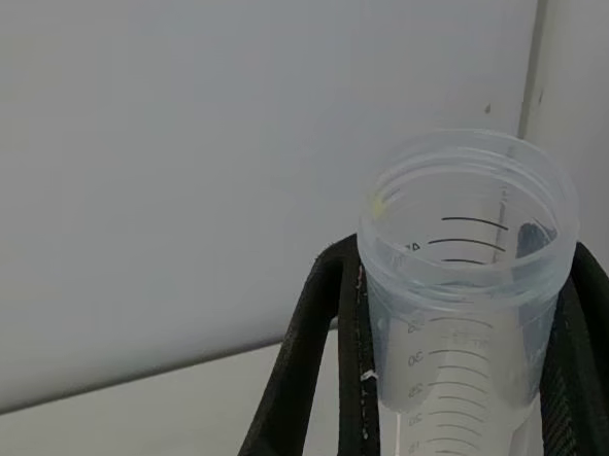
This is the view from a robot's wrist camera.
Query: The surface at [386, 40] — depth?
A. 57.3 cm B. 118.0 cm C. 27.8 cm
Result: C
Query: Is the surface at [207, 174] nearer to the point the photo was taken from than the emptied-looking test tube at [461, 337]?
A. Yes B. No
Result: B
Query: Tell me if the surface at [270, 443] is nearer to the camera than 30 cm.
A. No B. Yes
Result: B
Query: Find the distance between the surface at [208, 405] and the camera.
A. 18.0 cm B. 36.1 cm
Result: B
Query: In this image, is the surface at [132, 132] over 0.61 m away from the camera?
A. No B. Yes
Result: A
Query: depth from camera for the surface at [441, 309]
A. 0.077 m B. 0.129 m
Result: B
